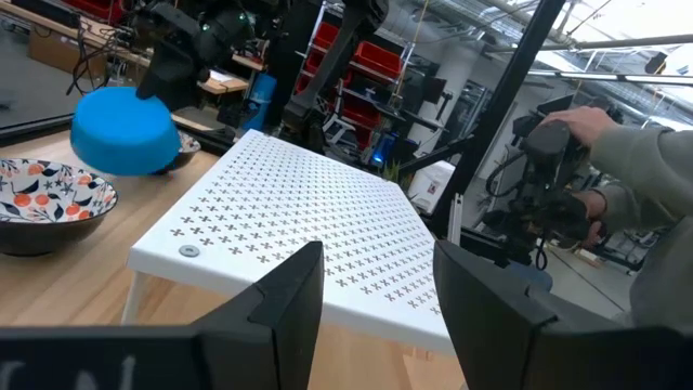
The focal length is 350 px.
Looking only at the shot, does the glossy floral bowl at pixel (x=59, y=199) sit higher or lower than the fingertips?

In the shot, the glossy floral bowl at pixel (x=59, y=199) appears higher than the fingertips.

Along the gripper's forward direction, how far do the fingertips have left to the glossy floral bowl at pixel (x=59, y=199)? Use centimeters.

About 22.3 centimeters, forward only.

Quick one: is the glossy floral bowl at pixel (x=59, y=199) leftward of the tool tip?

yes

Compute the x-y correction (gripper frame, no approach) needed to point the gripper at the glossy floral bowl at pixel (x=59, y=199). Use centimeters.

It's 29.7 centimeters to the left and 6.3 centimeters down in the gripper's frame.

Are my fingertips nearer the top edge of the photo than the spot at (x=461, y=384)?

Yes.

